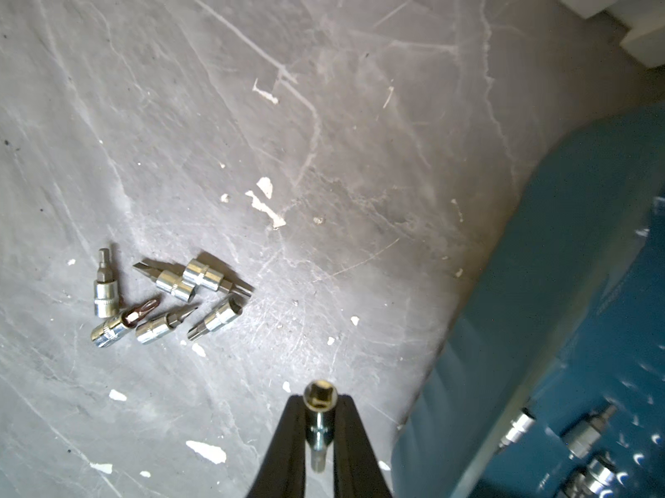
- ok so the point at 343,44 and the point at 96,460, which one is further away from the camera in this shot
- the point at 96,460
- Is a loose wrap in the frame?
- no
